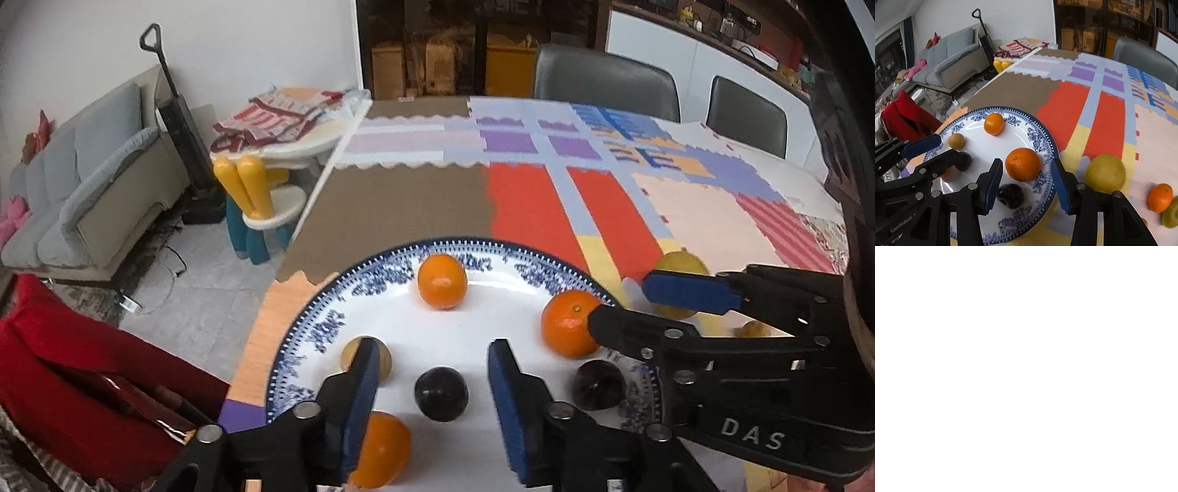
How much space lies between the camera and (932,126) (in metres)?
0.347

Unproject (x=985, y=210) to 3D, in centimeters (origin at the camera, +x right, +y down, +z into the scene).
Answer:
(-2.4, 5.1, 6.1)

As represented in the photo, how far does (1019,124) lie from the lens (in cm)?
20.4

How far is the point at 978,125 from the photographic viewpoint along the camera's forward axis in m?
0.219

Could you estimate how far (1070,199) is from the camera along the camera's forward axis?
0.065 meters

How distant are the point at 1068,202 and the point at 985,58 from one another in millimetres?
2158

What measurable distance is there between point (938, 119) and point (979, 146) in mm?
1417

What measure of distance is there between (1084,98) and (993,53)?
1.764 meters

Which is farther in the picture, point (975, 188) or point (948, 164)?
point (948, 164)

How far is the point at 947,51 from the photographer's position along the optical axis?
6.235 feet

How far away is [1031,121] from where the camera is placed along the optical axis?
0.200 meters

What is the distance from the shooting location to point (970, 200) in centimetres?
6.0

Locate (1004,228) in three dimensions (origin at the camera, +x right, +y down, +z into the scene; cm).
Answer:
(-2.4, 11.2, 10.4)

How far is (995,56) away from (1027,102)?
1.152m

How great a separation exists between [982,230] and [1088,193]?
123 millimetres

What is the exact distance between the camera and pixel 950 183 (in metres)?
0.152

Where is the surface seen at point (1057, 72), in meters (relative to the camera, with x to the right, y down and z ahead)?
(0.081, -0.133, 0.322)

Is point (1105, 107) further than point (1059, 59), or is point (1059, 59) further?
point (1059, 59)

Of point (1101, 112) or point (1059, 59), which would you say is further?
point (1059, 59)

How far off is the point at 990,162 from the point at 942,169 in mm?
76

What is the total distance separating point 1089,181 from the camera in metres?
0.114

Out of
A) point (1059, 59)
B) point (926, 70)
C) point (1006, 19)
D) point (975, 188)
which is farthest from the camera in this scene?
point (926, 70)

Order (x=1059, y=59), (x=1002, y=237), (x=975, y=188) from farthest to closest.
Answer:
1. (x=1059, y=59)
2. (x=1002, y=237)
3. (x=975, y=188)
